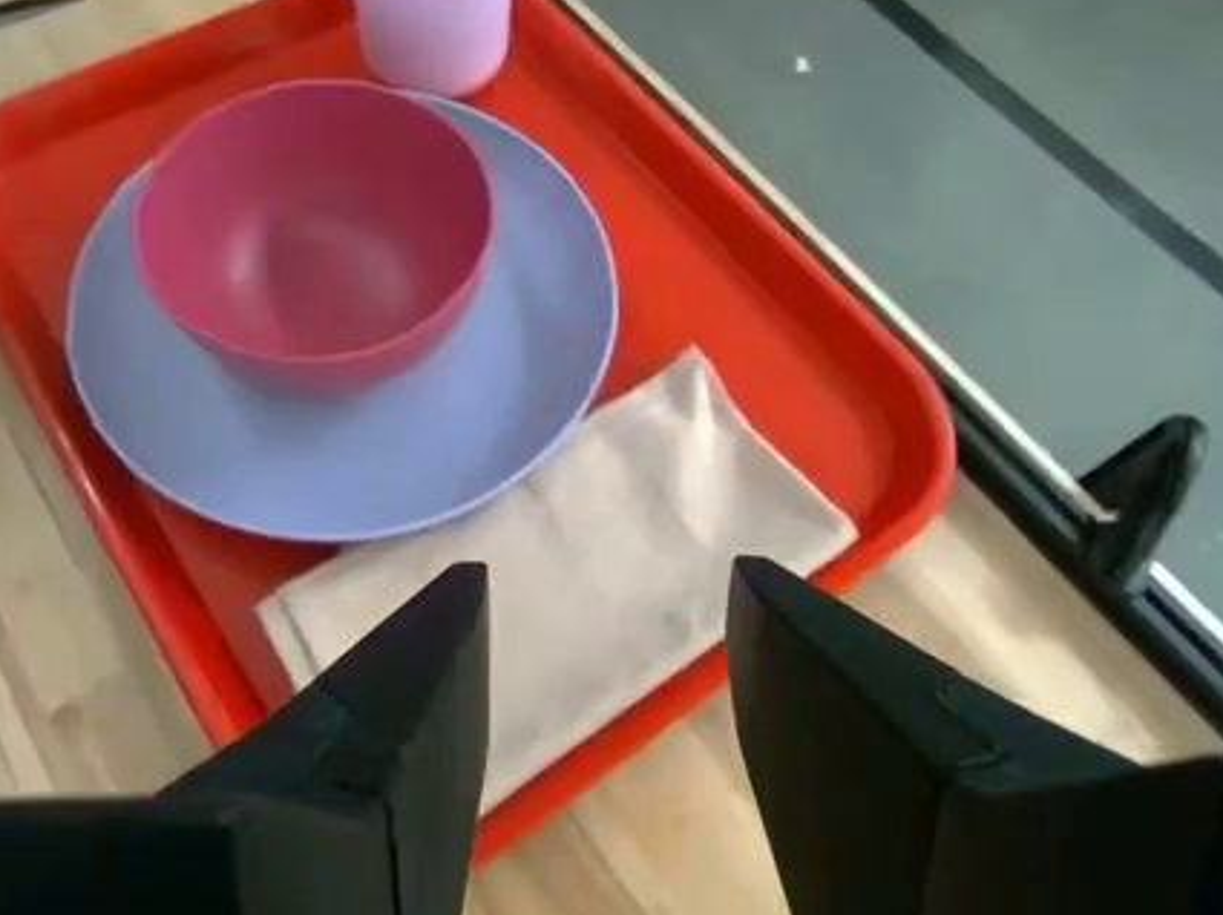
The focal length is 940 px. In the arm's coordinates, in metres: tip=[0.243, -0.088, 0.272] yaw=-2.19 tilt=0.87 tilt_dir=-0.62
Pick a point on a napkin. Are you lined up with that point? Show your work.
Napkin: at (582, 565)
Going straight down, the gripper lands at: (543, 850)
Offset right in the image ≈ 0.018 m
Offset up in the image ≈ 0.115 m
Image right, in the arm's axes = (cos(yaw), sin(yaw)) = (cos(-2.19), sin(-2.19)) = (-0.580, -0.814)
Image up, in the arm's axes = (-sin(yaw), cos(yaw)) = (0.814, -0.580)
Move = offset right × image right + offset up × image up = 0.018 × (-0.580, -0.814) + 0.115 × (0.814, -0.580) = (0.083, -0.081) m
New position = tip + move = (0.243, -0.088) + (0.083, -0.081) = (0.326, -0.169) m
Distance to move = √(0.083² + (-0.081)²) = 0.116 m
Lined up (within 0.02 m)? 0.116 ≥ 0.02, so no
